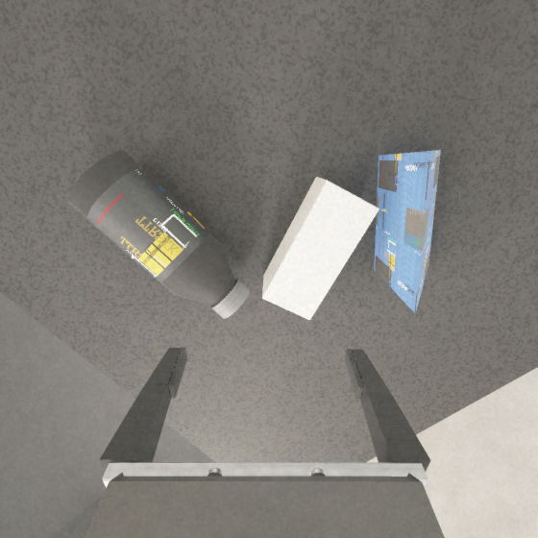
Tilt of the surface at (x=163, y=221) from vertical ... 49°
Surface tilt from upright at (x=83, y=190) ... 85°
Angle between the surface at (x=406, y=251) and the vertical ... 0°
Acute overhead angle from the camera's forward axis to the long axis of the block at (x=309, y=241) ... 25°
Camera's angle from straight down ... 20°
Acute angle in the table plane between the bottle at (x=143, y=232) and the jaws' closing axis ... 46°
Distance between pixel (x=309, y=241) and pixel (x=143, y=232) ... 4 inches
